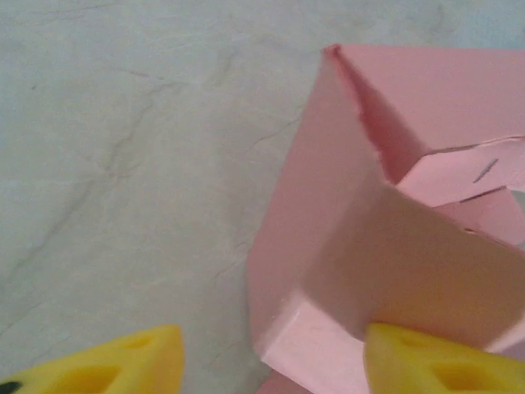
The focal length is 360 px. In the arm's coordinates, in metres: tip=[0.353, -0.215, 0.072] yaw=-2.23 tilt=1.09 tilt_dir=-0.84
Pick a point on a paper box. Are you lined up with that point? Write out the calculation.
Paper box: pixel (409, 130)
Spot straight below the gripper: (226, 377)
Error right in the image: about 0.014 m
Error up in the image: about 0.032 m
Image right, in the arm's axes = (cos(yaw), sin(yaw)) = (cos(-2.23), sin(-2.23)) = (-0.612, -0.790)
Image up, in the arm's axes = (-sin(yaw), cos(yaw)) = (0.790, -0.612)
Move = error right * image right + error up * image up = 0.014 * (-0.612, -0.790) + 0.032 * (0.790, -0.612) = (0.017, -0.031) m
Goal = tip + move = (0.353, -0.215) + (0.017, -0.031) = (0.370, -0.246) m
Length of the move = sqrt(0.017^2 + (-0.031)^2) = 0.035 m
Lined up (within 0.02 m)? 0.035 >= 0.02, so no
